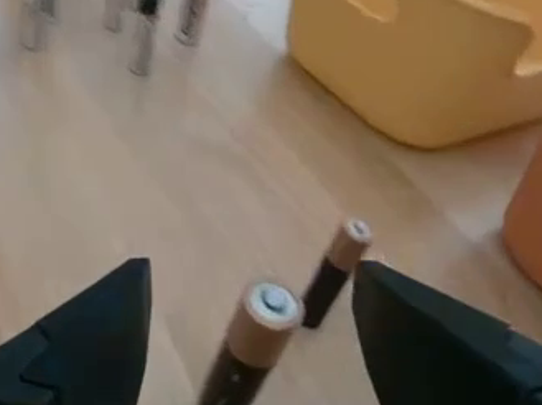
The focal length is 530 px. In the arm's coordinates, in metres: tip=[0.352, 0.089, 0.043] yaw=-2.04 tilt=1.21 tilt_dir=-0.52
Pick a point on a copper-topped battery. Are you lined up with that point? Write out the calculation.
Copper-topped battery: at (351, 241)
Going straight down, the gripper lands at: (248, 301)
Gap right in the picture ≈ 0.033 m
Gap up in the picture ≈ 0.030 m
Picture right, in the arm's axes = (cos(yaw), sin(yaw)) = (cos(-2.04), sin(-2.04)) = (-0.452, -0.892)
Picture up, in the arm's axes = (-sin(yaw), cos(yaw)) = (0.892, -0.452)
Move = gap right * picture right + gap up * picture up = 0.033 * (-0.452, -0.892) + 0.030 * (0.892, -0.452) = (0.012, -0.043) m
Target = tip + move = (0.352, 0.089) + (0.012, -0.043) = (0.364, 0.046) m
Length of the move = sqrt(0.012^2 + (-0.043)^2) = 0.045 m
Lined up (within 0.02 m)? 0.045 >= 0.02, so no
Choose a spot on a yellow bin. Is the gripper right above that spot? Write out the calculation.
Yellow bin: at (453, 7)
Going straight down, the gripper lands at: (248, 301)
Gap right in the picture ≈ 0.087 m
Gap up in the picture ≈ 0.134 m
Picture right, in the arm's axes = (cos(yaw), sin(yaw)) = (cos(-2.04), sin(-2.04)) = (-0.452, -0.892)
Picture up, in the arm's axes = (-sin(yaw), cos(yaw)) = (0.892, -0.452)
Move = gap right * picture right + gap up * picture up = 0.087 * (-0.452, -0.892) + 0.134 * (0.892, -0.452) = (0.080, -0.138) m
Target = tip + move = (0.352, 0.089) + (0.080, -0.138) = (0.432, -0.049) m
Length of the move = sqrt(0.080^2 + (-0.138)^2) = 0.160 m
Lined up (within 0.02 m)? 0.160 >= 0.02, so no
